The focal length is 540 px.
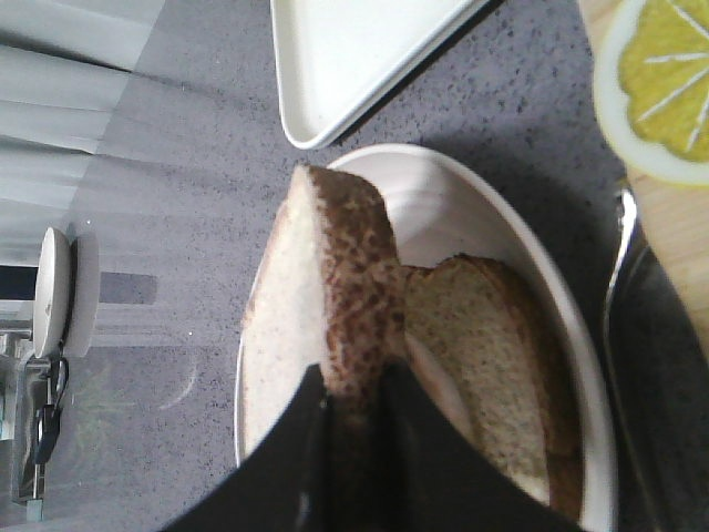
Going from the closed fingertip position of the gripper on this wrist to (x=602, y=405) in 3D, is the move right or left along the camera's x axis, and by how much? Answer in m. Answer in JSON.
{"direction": "right", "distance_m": 0.052}

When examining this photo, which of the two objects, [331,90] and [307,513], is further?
[331,90]

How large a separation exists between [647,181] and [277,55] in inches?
9.12

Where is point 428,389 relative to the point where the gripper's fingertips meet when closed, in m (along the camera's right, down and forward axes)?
(0.019, 0.007, 0.041)

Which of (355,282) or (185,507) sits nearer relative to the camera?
(355,282)

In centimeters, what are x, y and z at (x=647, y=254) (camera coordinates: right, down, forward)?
(7.1, 0.0, 13.2)

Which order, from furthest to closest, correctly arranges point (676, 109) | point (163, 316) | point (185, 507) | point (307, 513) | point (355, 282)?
point (163, 316)
point (185, 507)
point (676, 109)
point (355, 282)
point (307, 513)

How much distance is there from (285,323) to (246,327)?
5.0 centimetres

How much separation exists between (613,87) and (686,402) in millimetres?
76

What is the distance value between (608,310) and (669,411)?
0.03 metres

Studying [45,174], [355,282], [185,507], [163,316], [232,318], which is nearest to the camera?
[355,282]

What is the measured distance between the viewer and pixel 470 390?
157mm

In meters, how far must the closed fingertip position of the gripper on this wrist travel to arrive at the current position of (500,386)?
0.05

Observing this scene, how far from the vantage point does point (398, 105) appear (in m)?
0.23

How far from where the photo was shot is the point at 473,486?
0.222ft

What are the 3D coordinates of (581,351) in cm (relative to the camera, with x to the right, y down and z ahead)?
(5.1, 2.2, 12.3)

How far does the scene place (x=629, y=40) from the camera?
0.13 m

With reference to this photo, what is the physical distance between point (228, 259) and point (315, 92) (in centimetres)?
12.9

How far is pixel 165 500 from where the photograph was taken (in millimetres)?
402

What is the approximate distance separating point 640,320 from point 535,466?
0.04 meters

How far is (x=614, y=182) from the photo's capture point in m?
0.15

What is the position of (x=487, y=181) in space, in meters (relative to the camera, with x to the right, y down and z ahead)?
(0.046, -0.024, 0.185)

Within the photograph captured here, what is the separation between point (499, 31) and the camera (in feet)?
0.63

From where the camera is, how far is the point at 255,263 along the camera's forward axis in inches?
12.78

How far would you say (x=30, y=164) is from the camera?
0.83 meters

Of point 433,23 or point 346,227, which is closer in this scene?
point 346,227

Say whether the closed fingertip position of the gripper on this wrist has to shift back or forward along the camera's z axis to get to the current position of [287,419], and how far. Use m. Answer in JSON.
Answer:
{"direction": "back", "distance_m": 0.027}
